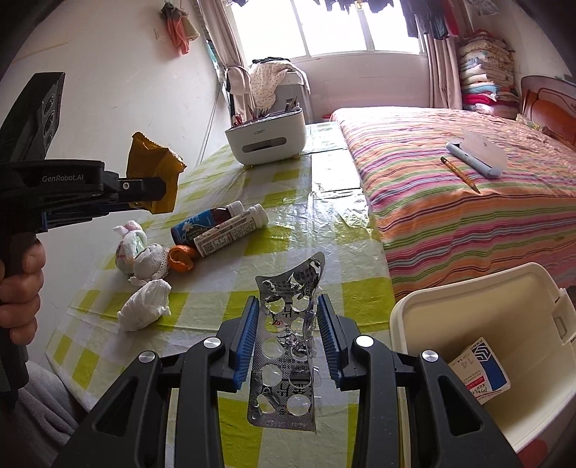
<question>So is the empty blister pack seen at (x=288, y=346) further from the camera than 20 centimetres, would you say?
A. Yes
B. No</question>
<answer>B</answer>
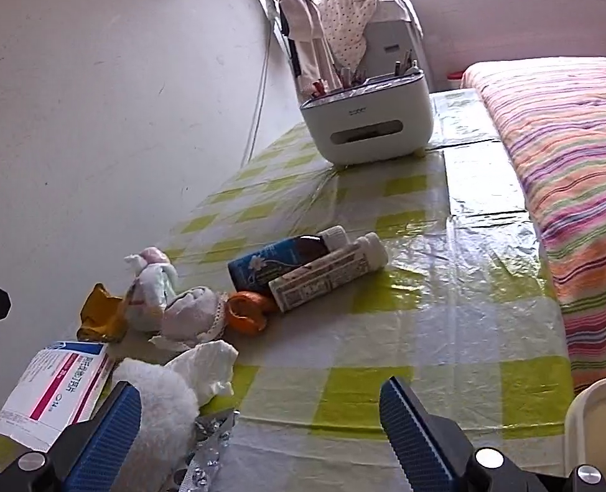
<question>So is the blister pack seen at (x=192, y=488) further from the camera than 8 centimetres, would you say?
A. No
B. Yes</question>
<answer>B</answer>
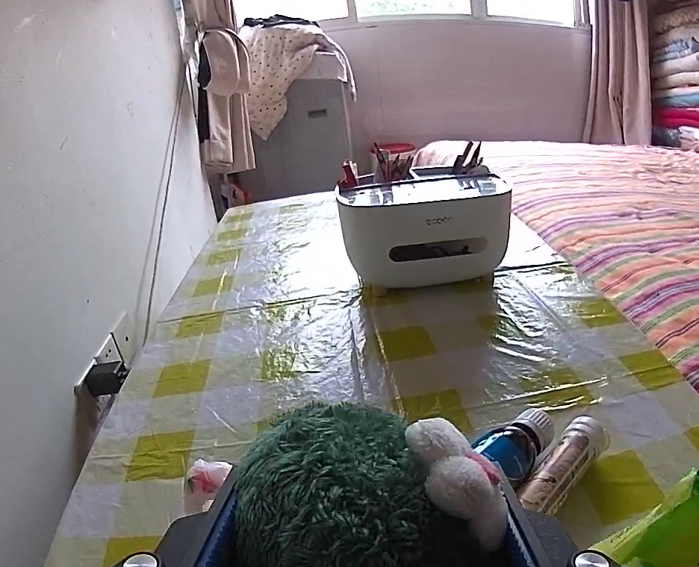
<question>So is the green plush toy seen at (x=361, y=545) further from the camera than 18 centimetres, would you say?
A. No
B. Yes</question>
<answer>A</answer>
